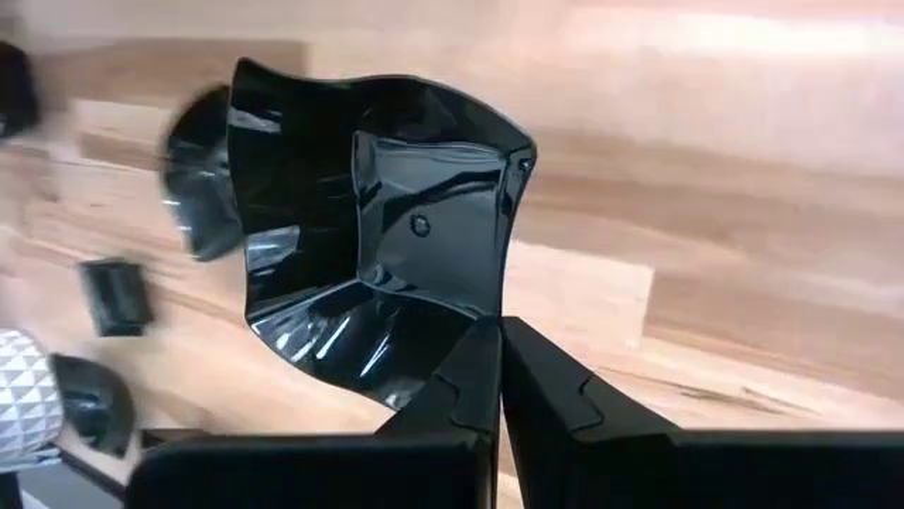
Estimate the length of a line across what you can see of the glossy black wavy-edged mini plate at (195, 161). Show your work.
Real size ≈ 9.4 cm
Opposite edges: (192, 102), (207, 261)
Size in the image = √((207 - 192)² + (261 - 102)²) = 160 px
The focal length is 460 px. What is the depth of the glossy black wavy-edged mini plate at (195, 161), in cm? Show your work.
Distance = focal length · real size / size in the image = 460 · 9.4 / 160 = 27.0 cm
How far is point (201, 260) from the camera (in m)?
0.286
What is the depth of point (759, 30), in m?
0.168
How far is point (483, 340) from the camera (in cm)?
9.0
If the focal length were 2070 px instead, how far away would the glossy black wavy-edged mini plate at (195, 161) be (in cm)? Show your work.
Distance = focal length · real size / size in the image = 2070 · 9.4 / 160 = 121.6 cm
